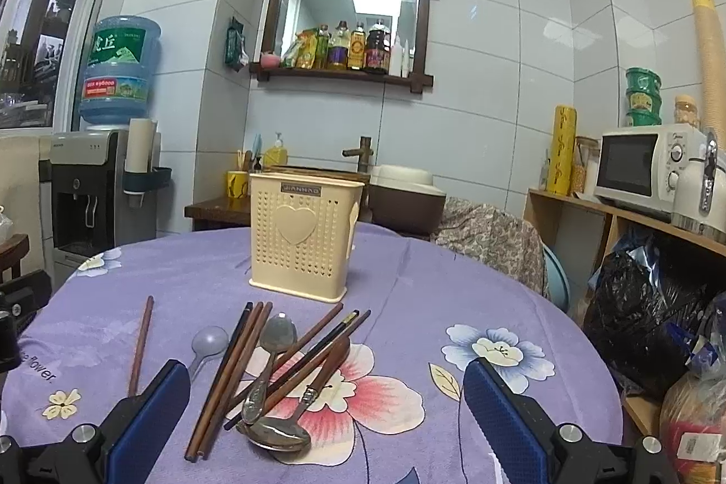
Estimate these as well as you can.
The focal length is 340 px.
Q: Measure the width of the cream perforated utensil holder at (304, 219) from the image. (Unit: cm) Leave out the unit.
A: 13.4
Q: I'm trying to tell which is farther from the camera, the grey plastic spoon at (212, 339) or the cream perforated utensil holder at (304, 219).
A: cream perforated utensil holder
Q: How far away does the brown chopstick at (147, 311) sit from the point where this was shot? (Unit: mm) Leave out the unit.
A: 352
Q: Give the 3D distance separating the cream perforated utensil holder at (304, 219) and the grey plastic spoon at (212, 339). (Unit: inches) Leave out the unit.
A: 7.4
